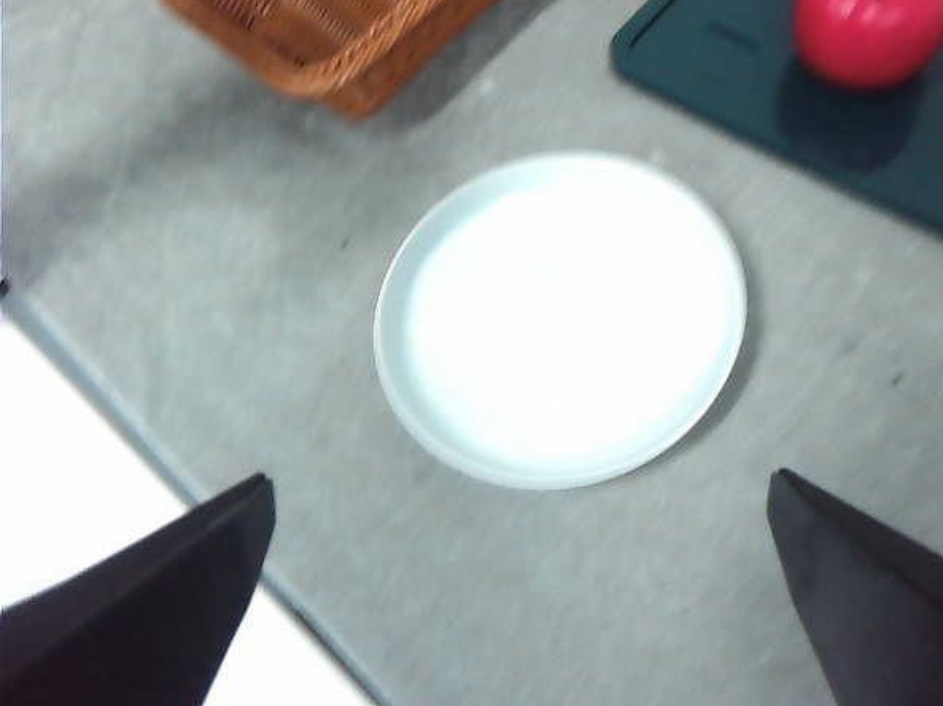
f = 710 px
Where does the tray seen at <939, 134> sit relative to the end effector, in its frame, along all three axes?
A. left by 216 millimetres, down by 28 millimetres and forward by 278 millimetres B. right by 216 millimetres, down by 28 millimetres and forward by 278 millimetres C. right by 216 millimetres, up by 28 millimetres and forward by 278 millimetres D. left by 216 millimetres, up by 28 millimetres and forward by 278 millimetres
-> C
Where does the tomato sit relative to the end effector, in its frame, along all three axes?
A. left by 169 millimetres, up by 86 millimetres and forward by 269 millimetres B. right by 169 millimetres, up by 86 millimetres and forward by 269 millimetres C. right by 169 millimetres, down by 86 millimetres and forward by 269 millimetres D. left by 169 millimetres, down by 86 millimetres and forward by 269 millimetres
-> B
What's the distance from the claw tips to the plate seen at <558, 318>?
A. 251 millimetres B. 122 millimetres
-> A
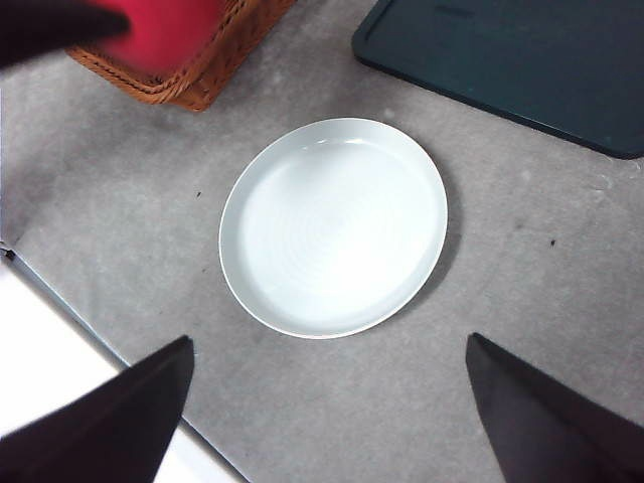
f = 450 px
Where does the tray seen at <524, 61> sit relative to the end effector, in its frame, along all three axes?
A. left by 157 millimetres, up by 73 millimetres and forward by 292 millimetres B. left by 157 millimetres, down by 73 millimetres and forward by 292 millimetres C. right by 157 millimetres, down by 73 millimetres and forward by 292 millimetres D. right by 157 millimetres, up by 73 millimetres and forward by 292 millimetres
-> D
Where does the red tomato sit relative to the end effector, in its frame, along all three axes?
A. right by 84 millimetres, up by 88 millimetres and forward by 159 millimetres B. right by 84 millimetres, down by 88 millimetres and forward by 159 millimetres C. left by 84 millimetres, down by 88 millimetres and forward by 159 millimetres D. left by 84 millimetres, up by 88 millimetres and forward by 159 millimetres
-> D
What's the distance from the claw tips to the plate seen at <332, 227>?
A. 520 millimetres B. 248 millimetres
-> B
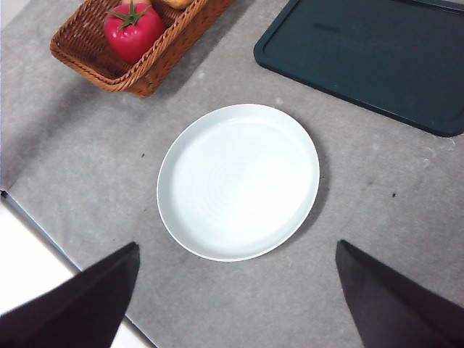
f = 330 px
Where does the tomato sit relative to the end effector, in its frame, along all three axes?
A. right by 144 millimetres, down by 92 millimetres and forward by 384 millimetres B. left by 144 millimetres, up by 92 millimetres and forward by 384 millimetres C. left by 144 millimetres, down by 92 millimetres and forward by 384 millimetres D. right by 144 millimetres, up by 92 millimetres and forward by 384 millimetres
-> B
What's the distance from the claw tips to the white plate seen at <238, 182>?
A. 137 millimetres B. 75 millimetres C. 249 millimetres
-> C
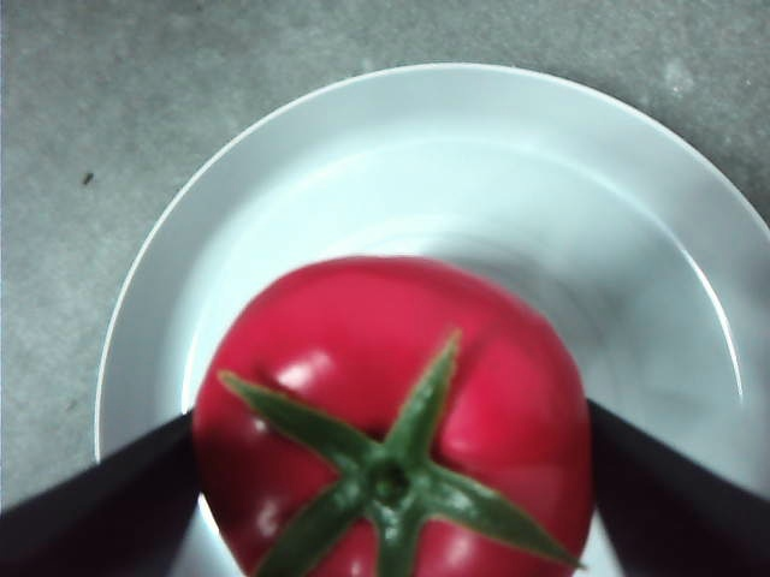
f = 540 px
Where does the grey-white plate seen at <481, 158> sit relative to the end effector, in its frame, along all three axes?
A. right by 24 millimetres, down by 51 millimetres and forward by 53 millimetres B. left by 24 millimetres, down by 51 millimetres and forward by 53 millimetres C. right by 24 millimetres, up by 51 millimetres and forward by 53 millimetres D. left by 24 millimetres, up by 51 millimetres and forward by 53 millimetres
-> C
What's the distance from the claw tips to the glossy red tomato seen at <397, 374>?
A. 21 millimetres B. 32 millimetres C. 73 millimetres D. 49 millimetres
-> B
